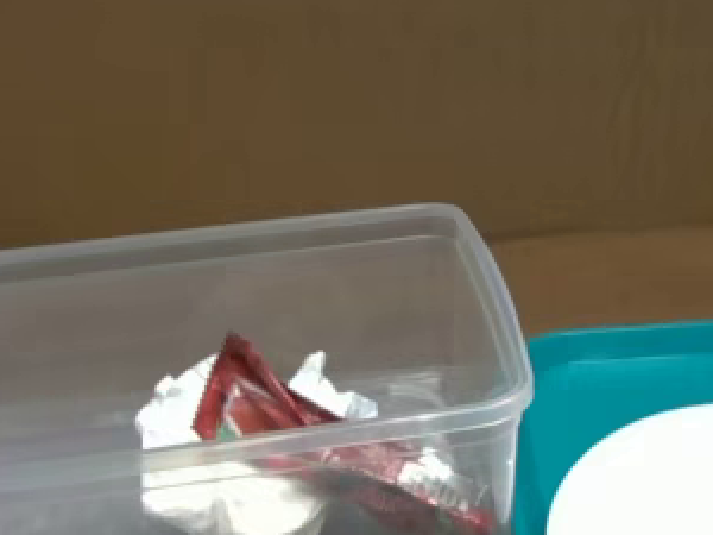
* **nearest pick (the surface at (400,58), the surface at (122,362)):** The surface at (122,362).
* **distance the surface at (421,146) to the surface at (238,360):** 31.4 centimeters.
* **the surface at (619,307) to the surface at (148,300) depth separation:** 8.3 centimeters.
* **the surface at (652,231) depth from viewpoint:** 59.7 centimeters.
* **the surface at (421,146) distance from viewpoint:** 59.4 centimeters.
